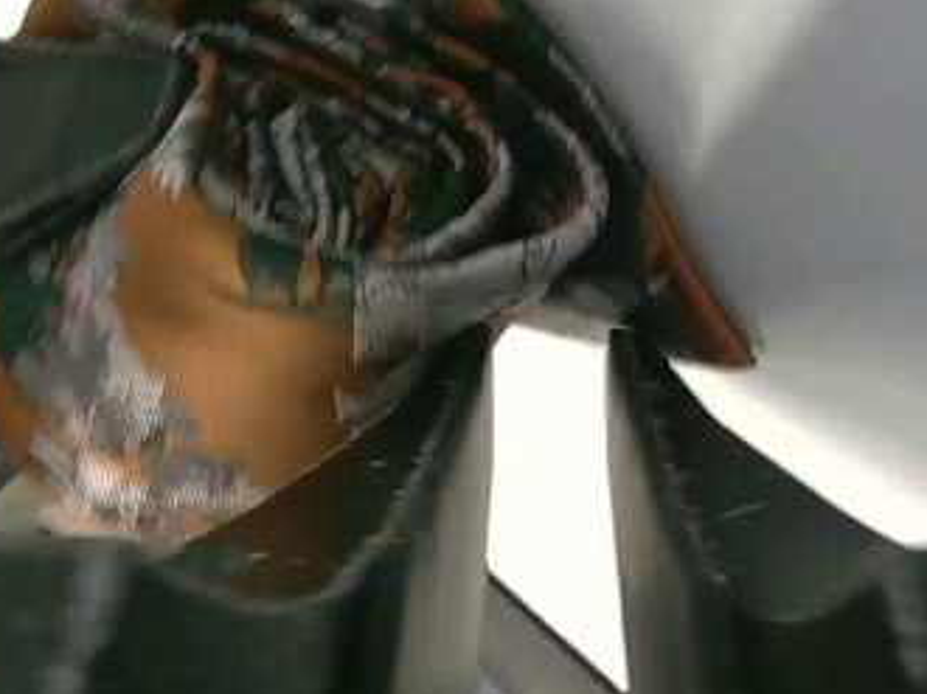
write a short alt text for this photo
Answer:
Close-up of dark gripper jaws next to bunched, patterned fabric in orange, grey and dark green.
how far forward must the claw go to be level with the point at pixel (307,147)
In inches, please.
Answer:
0.4
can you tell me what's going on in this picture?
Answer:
A gripper's two dark fingers are up close to a crumpled, folded piece of multicolored cloth, with a pale background behind it.
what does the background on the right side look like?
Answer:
plain, smooth white and grey
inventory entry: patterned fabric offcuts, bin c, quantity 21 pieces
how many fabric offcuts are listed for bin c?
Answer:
21 pieces
